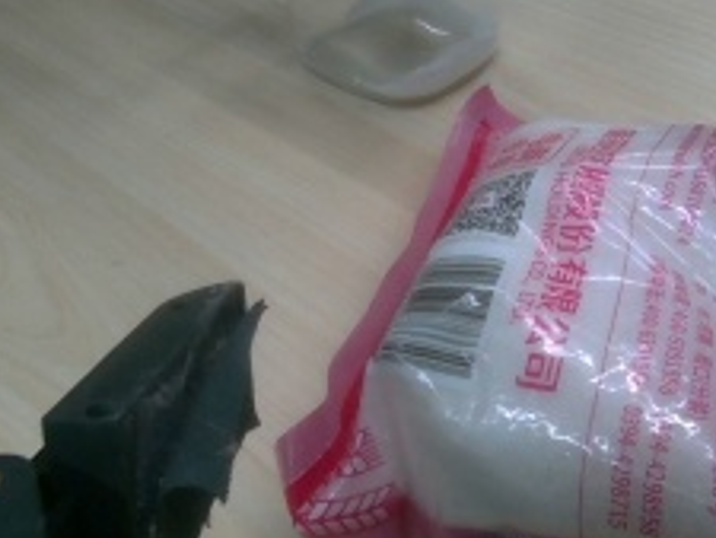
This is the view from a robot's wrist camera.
Euclidean distance the surface at 7,132 to the surface at 221,358: 22.2 centimeters
depth at the surface at 545,135: 18.0 centimeters
the surface at 545,135 ↔ the surface at 459,157 distance: 3.4 centimeters
estimated depth of the surface at 459,157: 20.8 centimeters
true distance the surface at 46,84 to the surface at 14,313: 12.4 centimeters
camera range to the surface at 46,84: 29.3 centimeters
